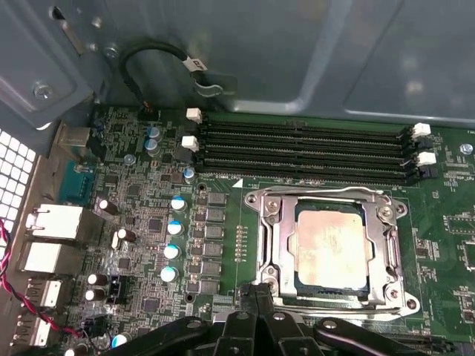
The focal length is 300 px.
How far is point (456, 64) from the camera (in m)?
0.155
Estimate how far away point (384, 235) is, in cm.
17.4
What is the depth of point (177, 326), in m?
0.099
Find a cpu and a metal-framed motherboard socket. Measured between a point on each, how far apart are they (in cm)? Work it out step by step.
Cpu: at (330, 248), depth ≈ 16.8 cm
Metal-framed motherboard socket: at (274, 245), depth ≈ 17.1 cm
Difference in the image plane ≈ 3.2 cm
Depth difference = 17.1 - 16.8 = 0.3 cm
Straight-line distance = √(difference in the image plane² + depth difference²) = √(3.2² + 0.3²) = 3.2 cm
